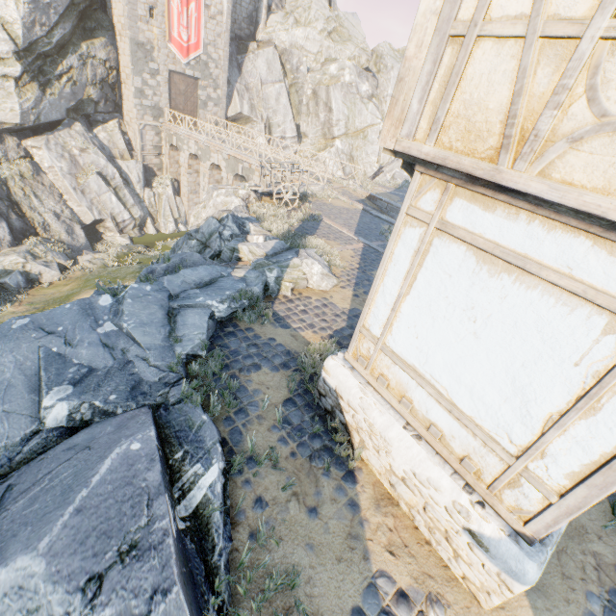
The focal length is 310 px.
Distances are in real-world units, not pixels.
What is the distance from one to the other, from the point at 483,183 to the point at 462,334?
1539 millimetres

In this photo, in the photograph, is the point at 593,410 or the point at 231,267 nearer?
the point at 593,410

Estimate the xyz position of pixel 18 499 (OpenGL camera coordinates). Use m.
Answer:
(-2.47, -1.63, -2.63)

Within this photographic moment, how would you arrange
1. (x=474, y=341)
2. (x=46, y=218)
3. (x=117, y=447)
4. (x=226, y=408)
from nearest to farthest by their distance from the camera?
(x=117, y=447) → (x=474, y=341) → (x=226, y=408) → (x=46, y=218)

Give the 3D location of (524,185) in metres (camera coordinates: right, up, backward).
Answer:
(1.74, 0.99, -2.49)

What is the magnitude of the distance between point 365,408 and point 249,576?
7.62 ft

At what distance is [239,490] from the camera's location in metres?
3.95

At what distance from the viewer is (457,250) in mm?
3256

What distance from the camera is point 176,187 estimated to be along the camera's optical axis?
2939 centimetres

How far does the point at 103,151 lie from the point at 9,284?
42.9 feet

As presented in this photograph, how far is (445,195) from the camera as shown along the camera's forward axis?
3219 mm

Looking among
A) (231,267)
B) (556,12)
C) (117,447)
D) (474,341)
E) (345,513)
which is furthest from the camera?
(231,267)

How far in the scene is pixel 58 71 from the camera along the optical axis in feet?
68.8

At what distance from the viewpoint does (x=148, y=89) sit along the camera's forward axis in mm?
25281

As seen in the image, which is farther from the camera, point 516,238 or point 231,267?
point 231,267

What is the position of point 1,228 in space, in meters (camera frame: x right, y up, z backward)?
(-18.82, 4.87, -18.91)

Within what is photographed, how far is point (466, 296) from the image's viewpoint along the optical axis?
327 cm

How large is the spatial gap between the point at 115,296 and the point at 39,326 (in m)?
1.62

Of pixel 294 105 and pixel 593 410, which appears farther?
pixel 294 105

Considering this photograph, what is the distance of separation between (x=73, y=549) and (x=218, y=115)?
36.3 meters

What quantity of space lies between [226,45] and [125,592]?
3725cm

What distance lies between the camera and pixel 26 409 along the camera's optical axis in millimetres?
3932

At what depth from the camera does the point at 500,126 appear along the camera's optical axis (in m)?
2.58
